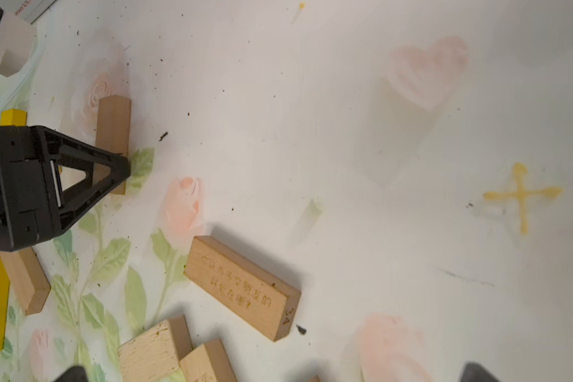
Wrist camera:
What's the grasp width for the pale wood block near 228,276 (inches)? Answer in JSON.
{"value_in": 1.1}
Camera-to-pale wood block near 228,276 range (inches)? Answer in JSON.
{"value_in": 8.7}
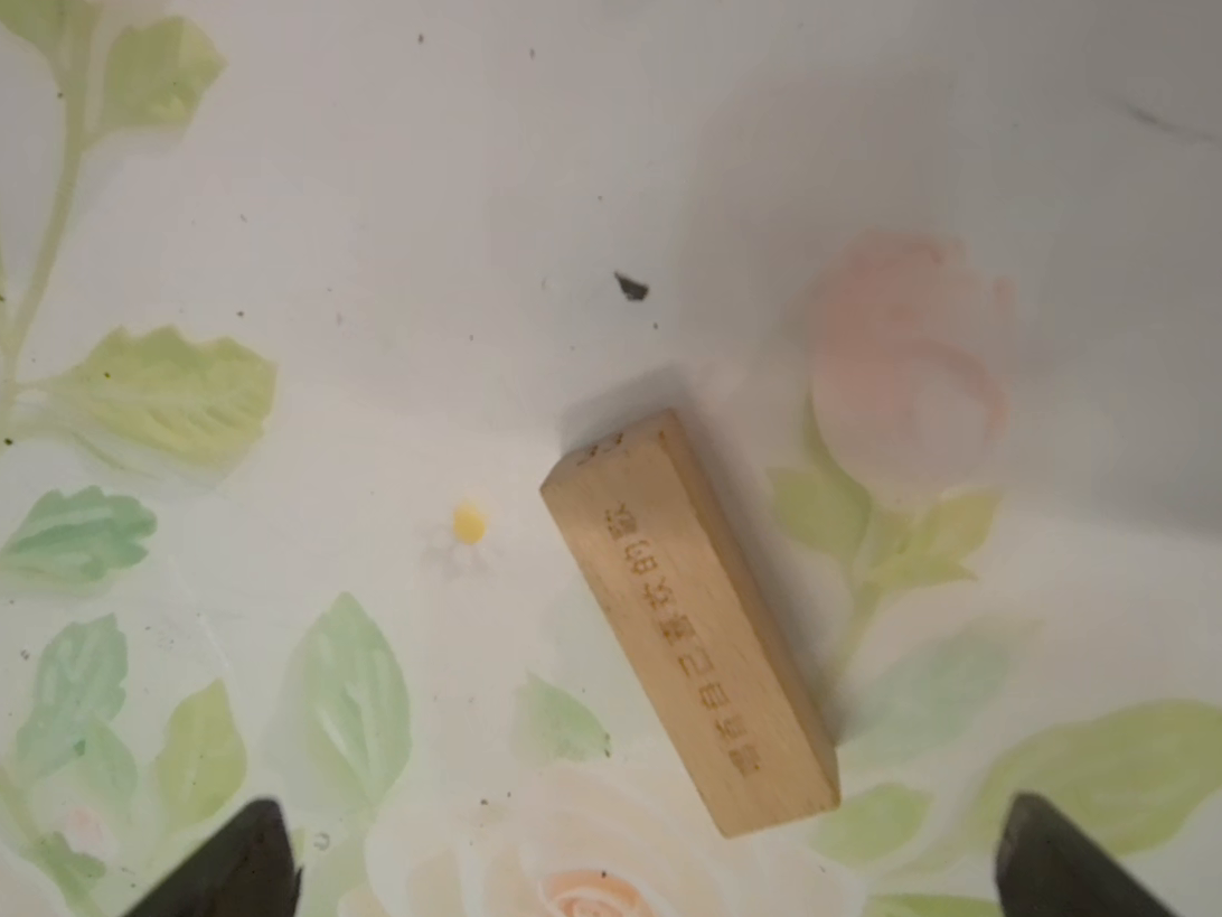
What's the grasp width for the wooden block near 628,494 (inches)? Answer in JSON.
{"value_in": 1.1}
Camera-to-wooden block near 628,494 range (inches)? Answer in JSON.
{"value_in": 5.4}
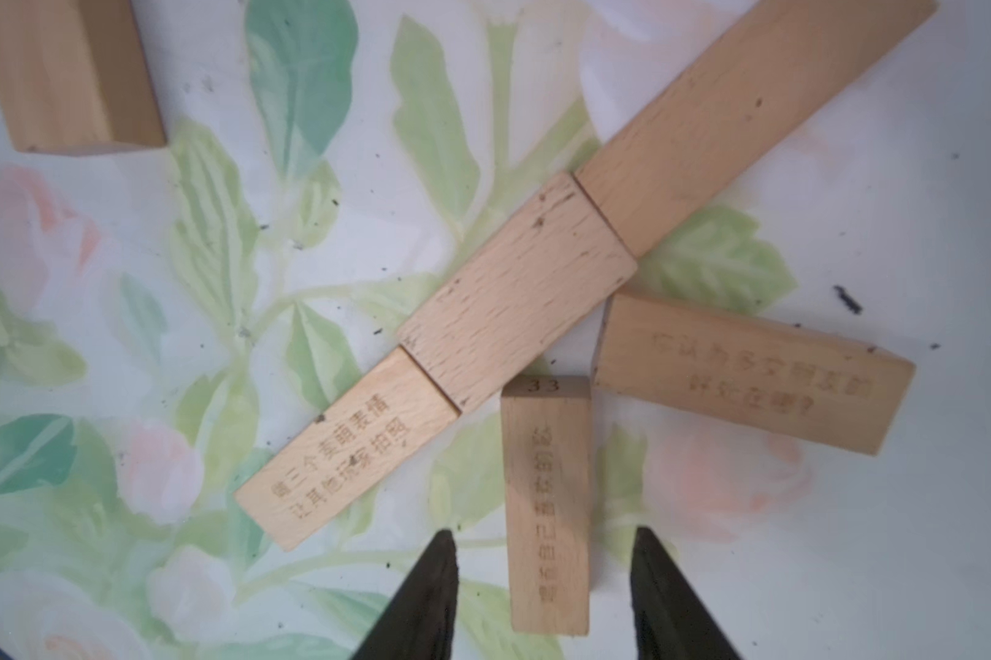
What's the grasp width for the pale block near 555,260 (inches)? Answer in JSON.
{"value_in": 1.2}
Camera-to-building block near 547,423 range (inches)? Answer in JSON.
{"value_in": 4.5}
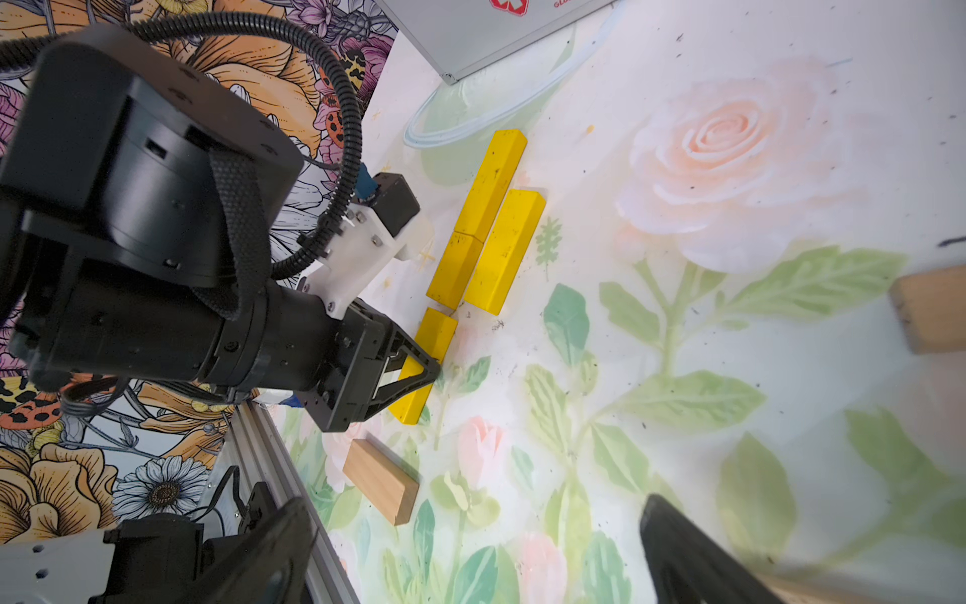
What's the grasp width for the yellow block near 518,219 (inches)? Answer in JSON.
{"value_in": 1.3}
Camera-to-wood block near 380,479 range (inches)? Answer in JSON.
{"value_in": 11.1}
